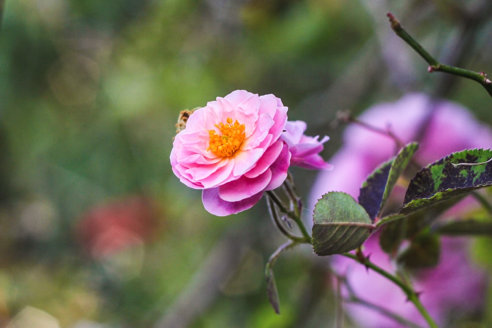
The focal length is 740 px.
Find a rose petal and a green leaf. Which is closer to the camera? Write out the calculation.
Rose petal: at (225, 205), depth ~ 28.3 cm
Green leaf: at (384, 181), depth ~ 32.6 cm
Comparison: 28.3 < 32.6
Closer to the camera: rose petal
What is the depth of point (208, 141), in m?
0.30
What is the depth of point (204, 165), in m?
0.29
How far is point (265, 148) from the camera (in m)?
0.28
